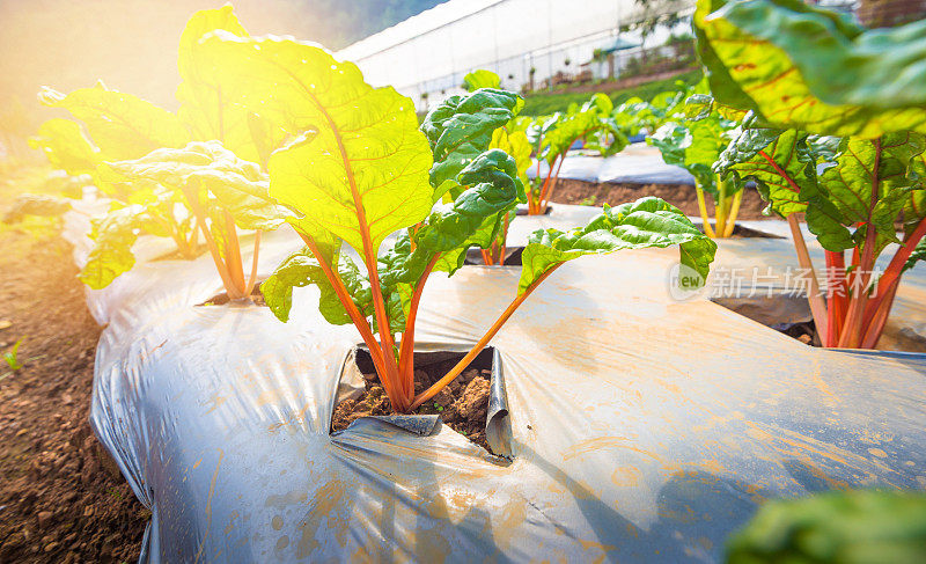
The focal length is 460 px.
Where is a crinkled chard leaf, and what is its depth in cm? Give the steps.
Location: (344, 144)
Edges: (228, 33), (411, 222)
Size in the image = √((411 - 228)² + (222 - 33)²) = 263 px
Actual size ≈ 21.4 cm
Distance from the camera = focal length × actual size / size in the image = 460 × 21.4 / 263 = 37.4 cm
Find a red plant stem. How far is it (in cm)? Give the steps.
Location: (367, 257)
Edges: (311, 90), (402, 410)
Size in the image = √((402 - 311)² + (410 - 90)²) = 333 px
Actual size ≈ 35.8 cm
Distance from the camera = focal length × actual size / size in the image = 460 × 35.8 / 333 = 49.5 cm
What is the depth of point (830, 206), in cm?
56.8
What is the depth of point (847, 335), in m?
0.616
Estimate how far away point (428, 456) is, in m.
0.447
